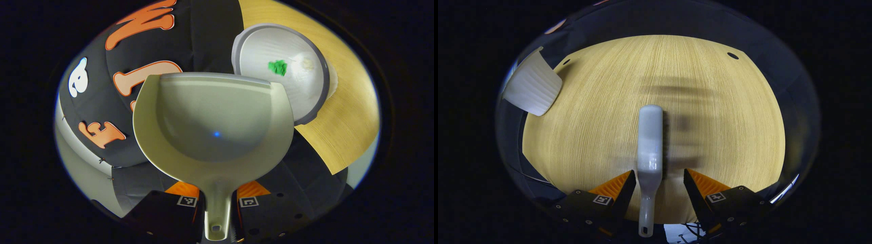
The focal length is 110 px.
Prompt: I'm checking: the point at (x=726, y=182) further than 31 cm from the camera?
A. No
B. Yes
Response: A

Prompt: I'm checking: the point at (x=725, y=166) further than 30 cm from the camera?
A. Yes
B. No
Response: B

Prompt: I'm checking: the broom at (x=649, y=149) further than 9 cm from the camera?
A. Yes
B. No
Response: A

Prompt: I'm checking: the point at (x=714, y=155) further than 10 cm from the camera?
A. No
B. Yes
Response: B

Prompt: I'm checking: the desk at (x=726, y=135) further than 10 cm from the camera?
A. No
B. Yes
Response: B

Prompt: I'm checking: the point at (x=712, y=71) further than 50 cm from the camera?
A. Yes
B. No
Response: B

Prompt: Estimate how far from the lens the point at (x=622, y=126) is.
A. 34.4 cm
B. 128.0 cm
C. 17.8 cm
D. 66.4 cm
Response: C

